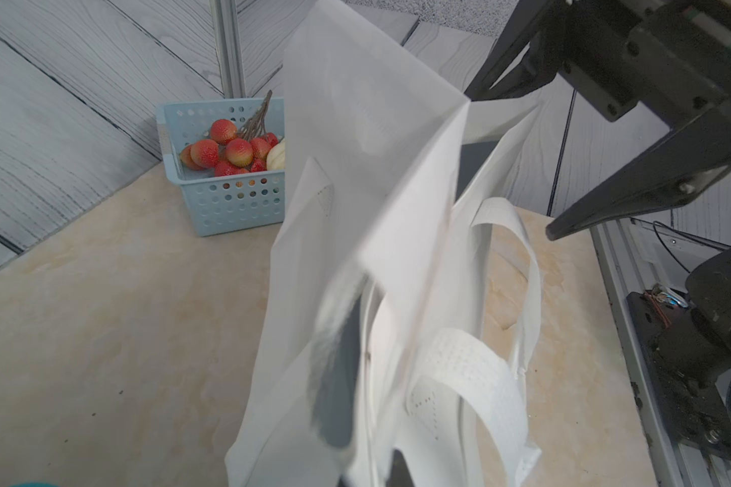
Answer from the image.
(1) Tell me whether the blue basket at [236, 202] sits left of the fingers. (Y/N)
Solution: Y
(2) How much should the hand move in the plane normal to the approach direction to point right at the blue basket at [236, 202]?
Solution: 0.154 meters to the left; 0.040 meters down
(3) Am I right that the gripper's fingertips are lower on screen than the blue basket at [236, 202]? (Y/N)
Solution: Y
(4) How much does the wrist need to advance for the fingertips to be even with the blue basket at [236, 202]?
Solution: 0.342 meters
